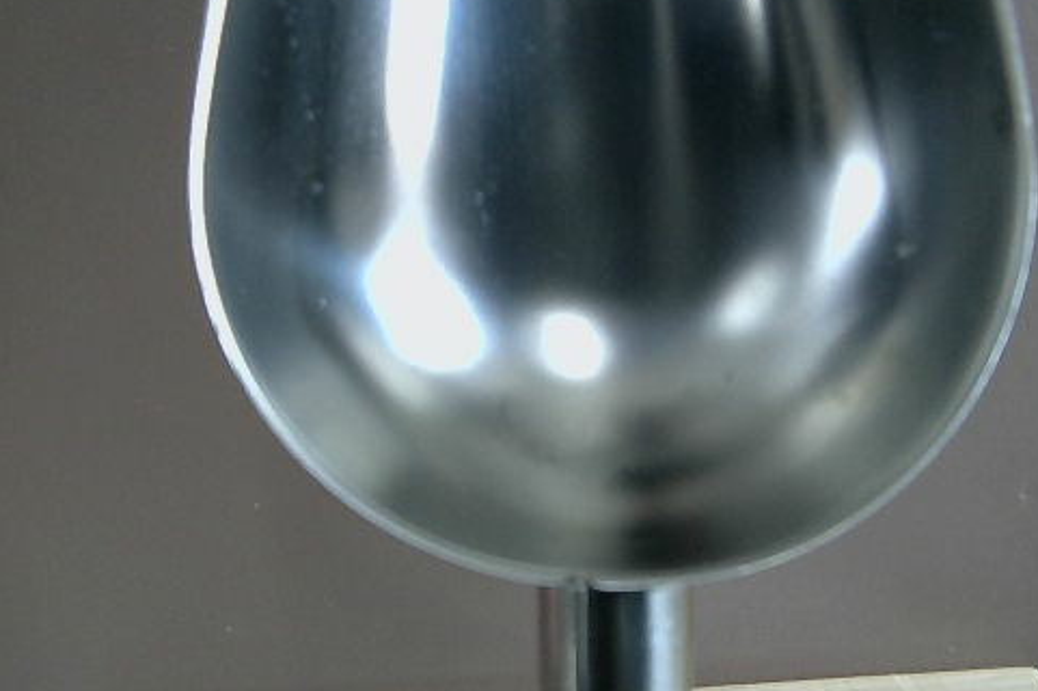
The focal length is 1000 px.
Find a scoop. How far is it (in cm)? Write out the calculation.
Pixel: (616, 184)
Opposite edges: (223, 346), (1000, 346)
Size in the image = 1000 − 223 = 777 px
Real size ≈ 9.3 cm
Distance = focal length × real size ÷ size in the image = 1000 × 9.3 ÷ 777 = 12.0 cm
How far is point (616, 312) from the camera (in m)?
0.126
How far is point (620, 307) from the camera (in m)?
0.126
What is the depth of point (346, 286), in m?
0.131
